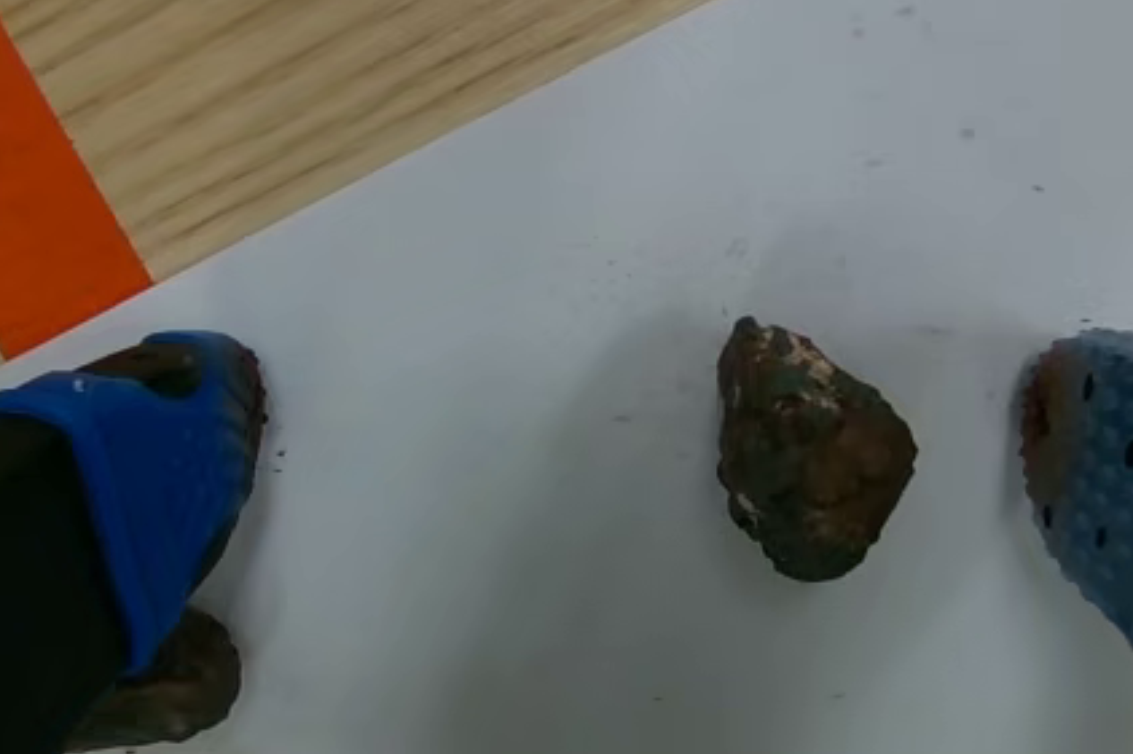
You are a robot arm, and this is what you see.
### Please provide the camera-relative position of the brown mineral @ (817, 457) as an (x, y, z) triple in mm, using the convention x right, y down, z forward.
(25, 7, 100)

